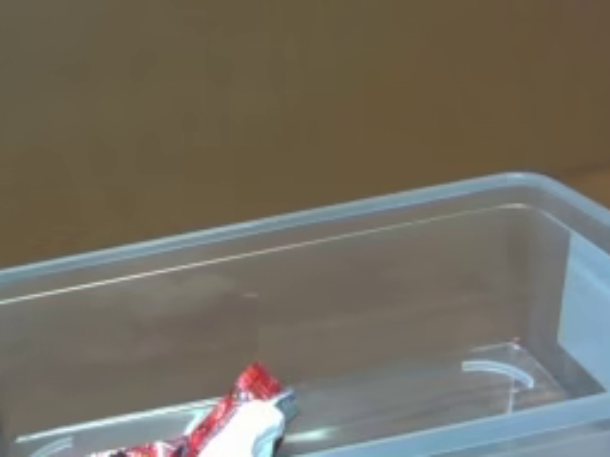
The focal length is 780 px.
point <376, 106> distance from lens:
0.614 m
point <175, 159> vs point <529, 197> nearer:
point <529, 197>
point <400, 111> to point <321, 254> depth separation:
0.211 m
real distance point <400, 111> to point <529, 197>:
0.229 m
sensor-to-point <386, 395> distance:
0.416 m
point <534, 214> depth:
0.405 m
distance between point <534, 214> and point <386, 395>:
0.118 m
